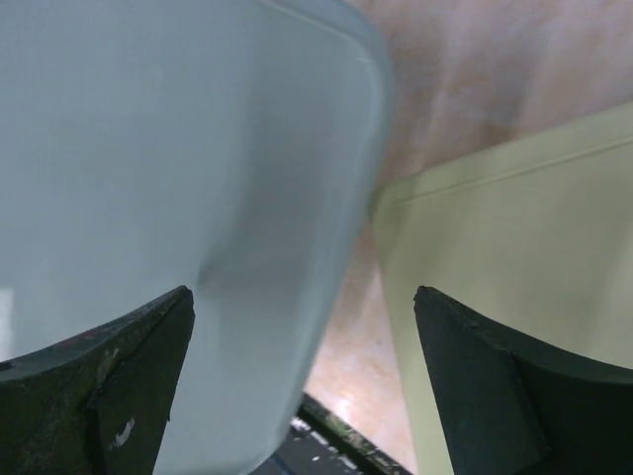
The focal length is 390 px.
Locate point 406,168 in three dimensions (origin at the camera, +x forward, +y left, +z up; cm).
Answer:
(28.2, -6.6, 5.3)

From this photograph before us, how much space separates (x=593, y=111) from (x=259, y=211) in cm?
19.0

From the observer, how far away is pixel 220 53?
0.422 feet

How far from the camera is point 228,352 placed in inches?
6.82

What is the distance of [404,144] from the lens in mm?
283

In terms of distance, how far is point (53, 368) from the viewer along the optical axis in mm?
72

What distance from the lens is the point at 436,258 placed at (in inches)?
7.32

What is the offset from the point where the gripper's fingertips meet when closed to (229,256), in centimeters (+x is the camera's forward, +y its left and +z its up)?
(0.9, 3.1, 1.4)

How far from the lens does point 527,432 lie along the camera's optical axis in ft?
0.24

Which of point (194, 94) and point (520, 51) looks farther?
point (520, 51)

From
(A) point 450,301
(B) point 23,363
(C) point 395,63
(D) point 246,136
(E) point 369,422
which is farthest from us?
(E) point 369,422

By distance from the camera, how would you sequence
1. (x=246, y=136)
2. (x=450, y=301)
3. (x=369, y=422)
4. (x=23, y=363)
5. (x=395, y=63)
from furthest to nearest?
(x=369, y=422) > (x=395, y=63) > (x=246, y=136) > (x=450, y=301) > (x=23, y=363)

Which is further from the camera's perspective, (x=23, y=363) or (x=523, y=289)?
(x=523, y=289)

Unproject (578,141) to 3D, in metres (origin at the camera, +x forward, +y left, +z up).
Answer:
(0.147, -0.100, 0.038)

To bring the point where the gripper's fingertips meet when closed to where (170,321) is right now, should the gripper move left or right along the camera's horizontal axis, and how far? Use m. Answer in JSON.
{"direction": "left", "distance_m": 0.042}

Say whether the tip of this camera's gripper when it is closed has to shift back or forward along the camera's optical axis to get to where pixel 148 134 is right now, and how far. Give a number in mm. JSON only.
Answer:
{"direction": "back", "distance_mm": 21}

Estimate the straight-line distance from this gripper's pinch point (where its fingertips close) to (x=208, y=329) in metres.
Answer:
0.05

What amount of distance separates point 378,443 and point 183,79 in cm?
30.4

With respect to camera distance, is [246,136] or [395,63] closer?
[246,136]

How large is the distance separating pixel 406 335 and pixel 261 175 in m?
0.11

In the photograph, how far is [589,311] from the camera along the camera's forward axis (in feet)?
0.48

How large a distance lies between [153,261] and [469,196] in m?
0.14

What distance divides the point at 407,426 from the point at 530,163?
0.732 feet

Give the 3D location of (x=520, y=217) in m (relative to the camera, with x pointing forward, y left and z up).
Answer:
(0.161, -0.086, 0.010)

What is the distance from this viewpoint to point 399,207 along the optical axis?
19.7cm

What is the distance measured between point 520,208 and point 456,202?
27mm

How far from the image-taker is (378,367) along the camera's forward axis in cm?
31.0
